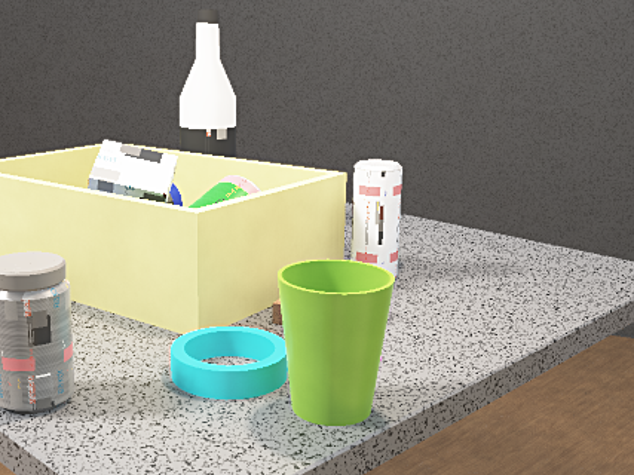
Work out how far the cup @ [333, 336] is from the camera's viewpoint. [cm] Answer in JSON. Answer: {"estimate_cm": 59.2}
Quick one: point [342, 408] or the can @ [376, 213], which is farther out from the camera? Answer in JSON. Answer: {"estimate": "can @ [376, 213]"}
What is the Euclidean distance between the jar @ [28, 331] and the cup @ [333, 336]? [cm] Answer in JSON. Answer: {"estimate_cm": 22.0}
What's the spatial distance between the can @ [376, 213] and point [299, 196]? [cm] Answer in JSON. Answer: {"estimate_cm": 9.8}
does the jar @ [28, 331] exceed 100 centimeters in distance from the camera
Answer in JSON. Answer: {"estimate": false}
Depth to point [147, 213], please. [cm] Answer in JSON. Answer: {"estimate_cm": 77.7}
